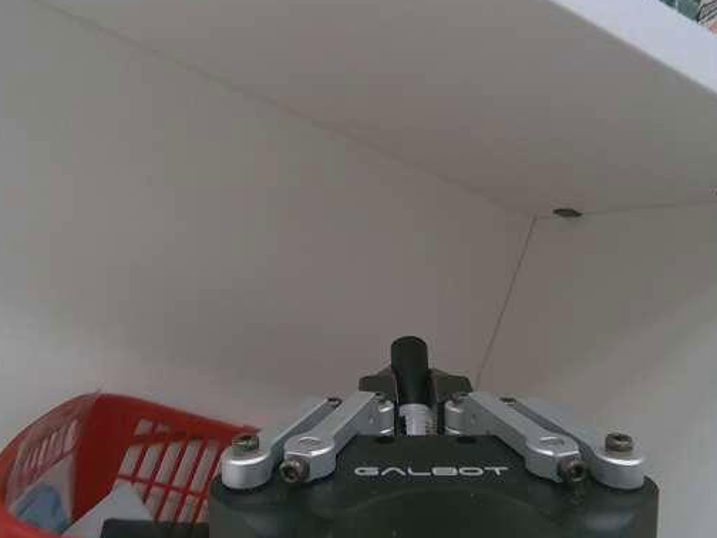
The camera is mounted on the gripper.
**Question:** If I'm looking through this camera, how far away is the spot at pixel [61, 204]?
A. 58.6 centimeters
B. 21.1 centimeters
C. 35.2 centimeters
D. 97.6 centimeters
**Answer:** C

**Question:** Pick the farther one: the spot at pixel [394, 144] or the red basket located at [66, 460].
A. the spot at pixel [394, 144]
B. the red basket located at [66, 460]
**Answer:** A

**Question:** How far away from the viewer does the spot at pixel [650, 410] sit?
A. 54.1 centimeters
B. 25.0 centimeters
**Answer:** B

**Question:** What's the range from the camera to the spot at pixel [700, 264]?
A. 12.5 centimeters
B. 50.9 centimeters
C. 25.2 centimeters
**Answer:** C

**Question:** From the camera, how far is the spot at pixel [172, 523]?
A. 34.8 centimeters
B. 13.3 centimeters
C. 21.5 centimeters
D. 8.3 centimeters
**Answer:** A

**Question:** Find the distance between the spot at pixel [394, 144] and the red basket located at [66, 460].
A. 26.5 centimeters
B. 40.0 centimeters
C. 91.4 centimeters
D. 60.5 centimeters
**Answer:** A

